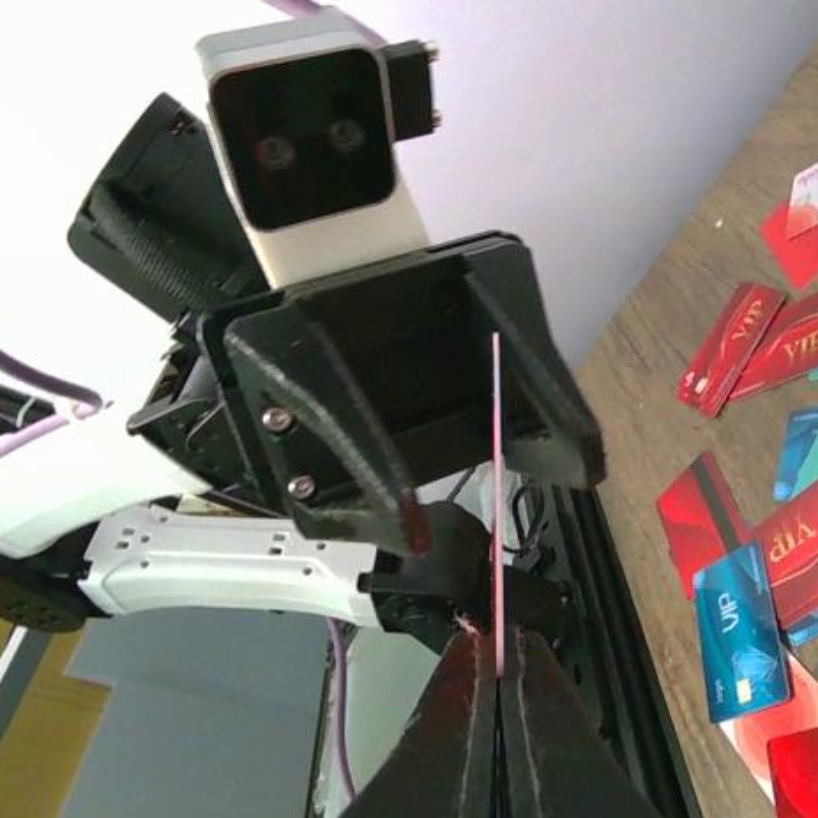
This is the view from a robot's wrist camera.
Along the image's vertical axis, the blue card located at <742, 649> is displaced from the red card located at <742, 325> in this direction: down.
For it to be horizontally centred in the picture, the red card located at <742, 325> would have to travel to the left.
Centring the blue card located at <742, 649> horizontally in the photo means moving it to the left.
